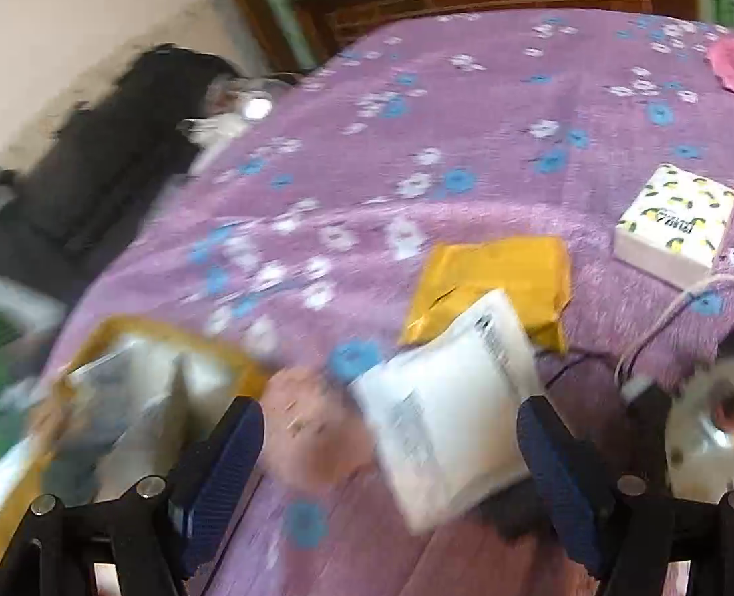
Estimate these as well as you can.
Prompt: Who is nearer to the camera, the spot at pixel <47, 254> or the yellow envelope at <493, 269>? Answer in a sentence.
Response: For the spot at pixel <47, 254> versus the yellow envelope at <493, 269>, closer to the camera is the yellow envelope at <493, 269>.

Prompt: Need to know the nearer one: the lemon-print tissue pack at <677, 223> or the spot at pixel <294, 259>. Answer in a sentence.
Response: The lemon-print tissue pack at <677, 223> and the spot at pixel <294, 259> differ in depth, and the closer of them is the lemon-print tissue pack at <677, 223>.

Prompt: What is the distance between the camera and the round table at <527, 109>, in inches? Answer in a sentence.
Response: The round table at <527, 109> lies at roughly 11.8 in from the camera.

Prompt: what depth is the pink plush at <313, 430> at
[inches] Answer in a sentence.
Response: From the viewpoint of this photo, the pink plush at <313, 430> is 6.3 in away.

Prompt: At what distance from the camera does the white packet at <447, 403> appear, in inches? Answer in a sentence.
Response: Along the camera's viewing axis, the white packet at <447, 403> is 6.3 in out.

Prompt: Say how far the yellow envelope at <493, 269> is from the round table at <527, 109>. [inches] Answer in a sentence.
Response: The yellow envelope at <493, 269> and the round table at <527, 109> are 8.0 in apart.

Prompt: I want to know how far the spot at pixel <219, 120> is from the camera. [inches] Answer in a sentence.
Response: By my estimate, the spot at pixel <219, 120> is 40.4 in from the camera.

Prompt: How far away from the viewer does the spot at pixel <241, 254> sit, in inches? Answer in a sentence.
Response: The distance between the lens and the spot at pixel <241, 254> is 10.7 in.

